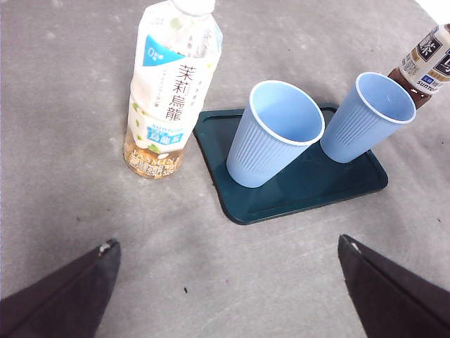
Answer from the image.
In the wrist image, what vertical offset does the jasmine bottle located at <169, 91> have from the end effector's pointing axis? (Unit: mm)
40 up
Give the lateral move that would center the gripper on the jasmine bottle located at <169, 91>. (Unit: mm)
49 left
